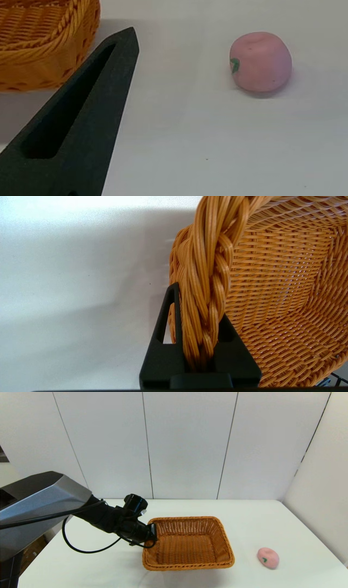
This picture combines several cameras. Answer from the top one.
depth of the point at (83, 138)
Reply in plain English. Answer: The point at (83, 138) is at a depth of 89 mm.
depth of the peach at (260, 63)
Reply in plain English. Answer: The peach at (260, 63) is at a depth of 360 mm.
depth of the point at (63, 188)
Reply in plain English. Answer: The point at (63, 188) is at a depth of 81 mm.
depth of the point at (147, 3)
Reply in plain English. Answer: The point at (147, 3) is at a depth of 557 mm.
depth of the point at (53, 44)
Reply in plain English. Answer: The point at (53, 44) is at a depth of 353 mm.
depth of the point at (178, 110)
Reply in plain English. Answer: The point at (178, 110) is at a depth of 398 mm.
